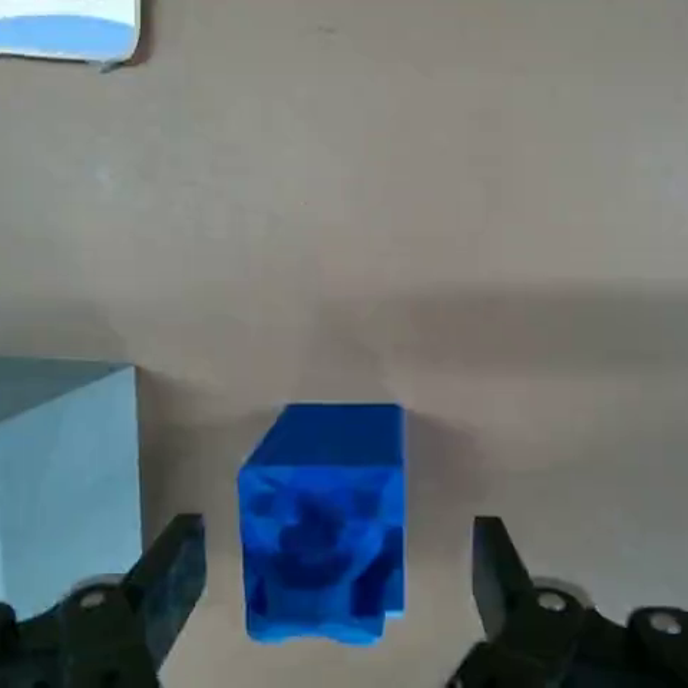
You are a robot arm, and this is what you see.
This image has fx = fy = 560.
The z-distance from the camera to the grey block is 15.4 cm.
A grasp on the blue toy requires a jaw opening of about 4.3 cm.
The grey block @ (26,459) lies at a distance from the blue toy @ (321,519) of about 8.5 cm.
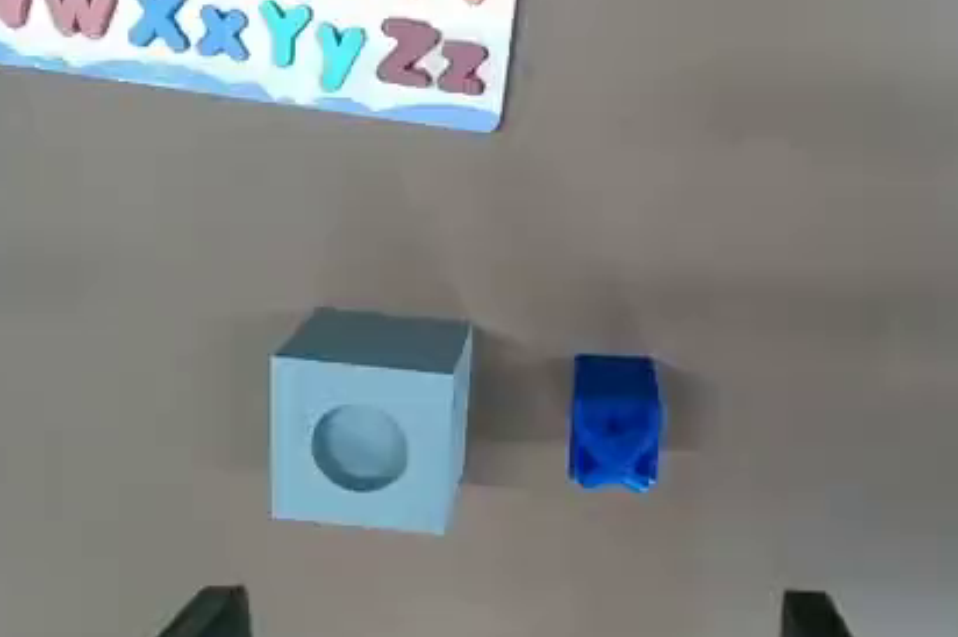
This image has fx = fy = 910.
The z-distance from the camera to the toy is 45.5 cm.
A grasp on the toy requires a jaw opening of about 4.9 cm.
The block @ (370,454) lies at a distance from the toy @ (612,421) of about 12.7 cm.
